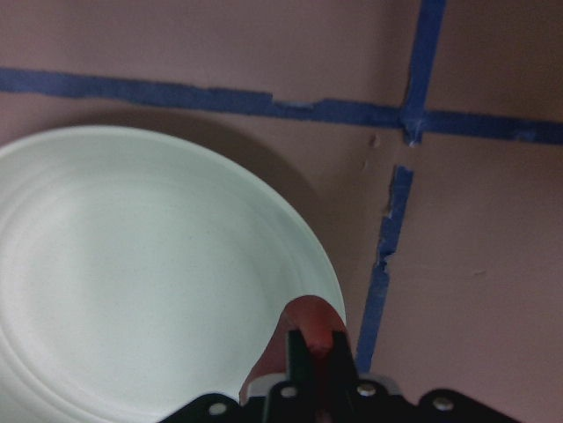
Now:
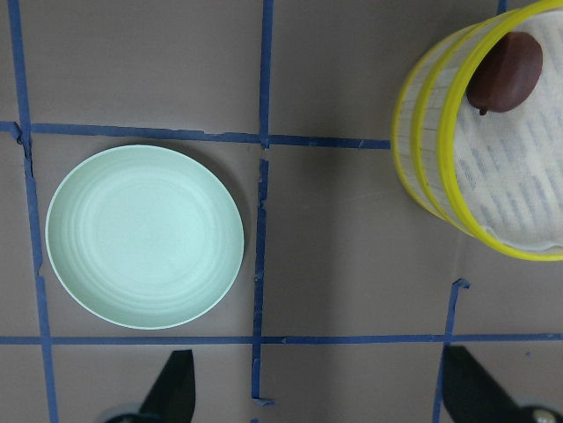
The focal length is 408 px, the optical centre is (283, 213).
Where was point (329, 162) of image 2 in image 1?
[553, 181]
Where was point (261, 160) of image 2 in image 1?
[398, 170]
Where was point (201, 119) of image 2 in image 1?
[269, 65]
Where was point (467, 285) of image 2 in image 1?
out of view
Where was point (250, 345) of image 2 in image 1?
out of view
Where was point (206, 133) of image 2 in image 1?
[277, 100]
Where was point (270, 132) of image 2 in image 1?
[430, 104]
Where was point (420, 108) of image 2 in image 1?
out of view
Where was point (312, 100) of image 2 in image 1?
[549, 29]
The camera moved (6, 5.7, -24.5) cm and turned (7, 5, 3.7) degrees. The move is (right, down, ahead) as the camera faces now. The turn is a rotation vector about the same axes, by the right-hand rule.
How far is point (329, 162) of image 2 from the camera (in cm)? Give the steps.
Same point in image 1: (553, 181)
Lens distortion: small
Without the rotation = (553, 181) rotated by (-7, -5, -3.7) degrees = (503, 216)
Parallax in x = 503 - 329 = 174 px
Pixels from centre = 503 - 283 = 220 px
Depth = (focal length * move right - pixels from centre * move ahead) / parallax = (408 * 6 - 220 * (-24.5)) / 174 = (2448 - (-5390)) / 174 = 7838 / 174 = 45.0 cm
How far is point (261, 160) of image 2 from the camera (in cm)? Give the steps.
Same point in image 1: (398, 170)
Lens distortion: small
Without the rotation = (398, 170) rotated by (-7, -5, -3.7) degrees = (358, 214)
Parallax in x = 358 - 261 = 97 px
Pixels from centre = 358 - 283 = 75 px
Depth = (focal length * move right - pixels from centre * move ahead) / parallax = (408 * 6 - 75 * (-24.5)) / 97 = (2448 - (-1837.5)) / 97 = 4285.5 / 97 = 44.2 cm
